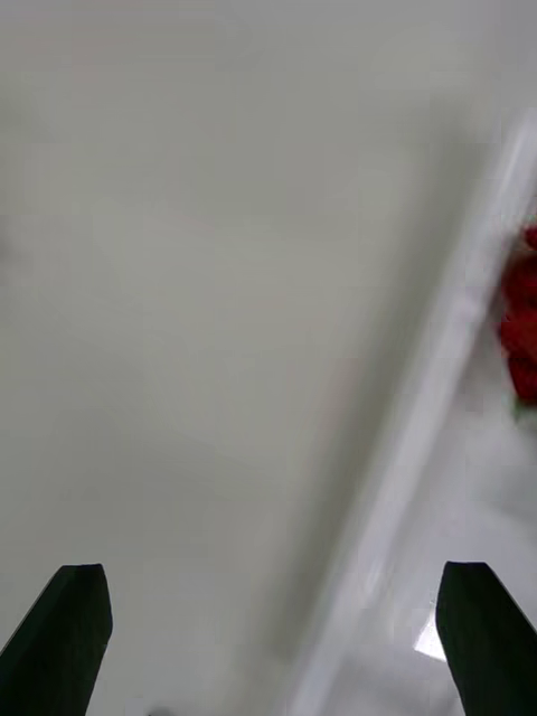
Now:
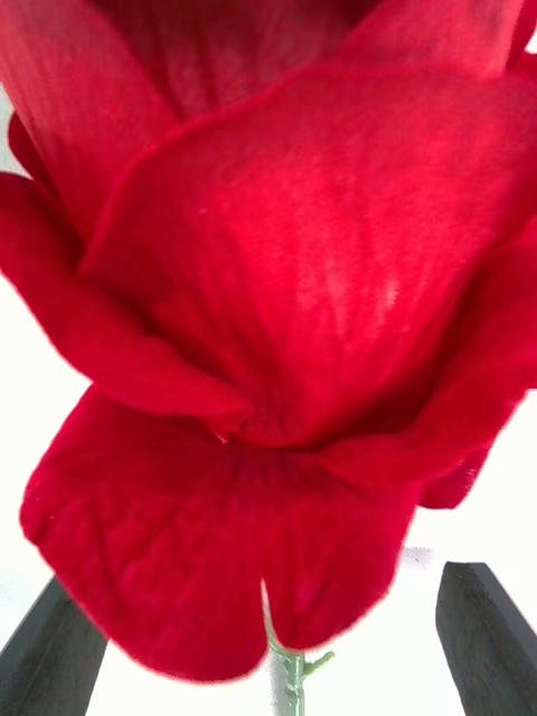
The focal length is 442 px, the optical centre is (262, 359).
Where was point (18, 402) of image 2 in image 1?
out of view
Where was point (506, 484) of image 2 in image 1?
out of view
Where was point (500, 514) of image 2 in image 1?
out of view
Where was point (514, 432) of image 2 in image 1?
out of view
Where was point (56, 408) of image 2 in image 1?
out of view
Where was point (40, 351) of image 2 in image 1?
out of view
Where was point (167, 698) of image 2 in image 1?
out of view
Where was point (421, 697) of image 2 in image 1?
out of view
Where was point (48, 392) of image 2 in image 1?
out of view
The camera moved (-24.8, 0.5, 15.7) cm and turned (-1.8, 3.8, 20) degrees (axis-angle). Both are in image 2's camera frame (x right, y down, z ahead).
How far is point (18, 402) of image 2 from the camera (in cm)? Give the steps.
Same point in image 1: out of view, so can't triangulate
Depth ≈ 11.2 cm
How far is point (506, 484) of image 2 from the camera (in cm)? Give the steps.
Same point in image 1: out of view, so can't triangulate
Depth ≈ 10.0 cm
